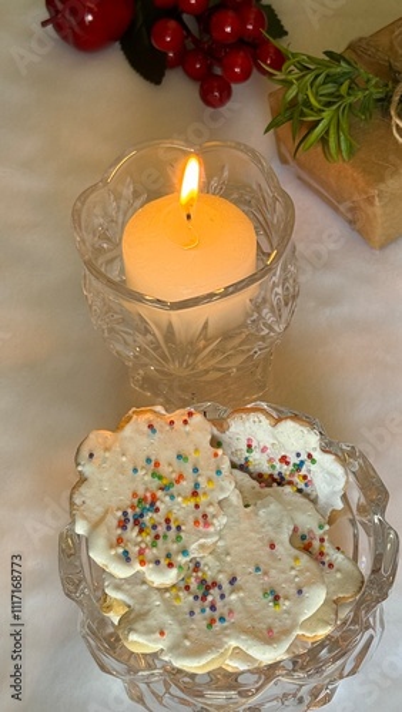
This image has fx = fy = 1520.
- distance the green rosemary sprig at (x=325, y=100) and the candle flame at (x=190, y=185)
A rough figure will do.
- 80 millimeters
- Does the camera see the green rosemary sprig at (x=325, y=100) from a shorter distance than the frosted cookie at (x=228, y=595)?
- No
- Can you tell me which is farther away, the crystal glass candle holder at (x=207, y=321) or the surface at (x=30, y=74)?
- The surface at (x=30, y=74)
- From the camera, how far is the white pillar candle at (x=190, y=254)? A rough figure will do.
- 597 millimeters
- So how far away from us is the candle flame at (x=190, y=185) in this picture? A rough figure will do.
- 597 millimeters
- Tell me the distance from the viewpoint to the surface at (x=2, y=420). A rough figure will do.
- 634 millimeters
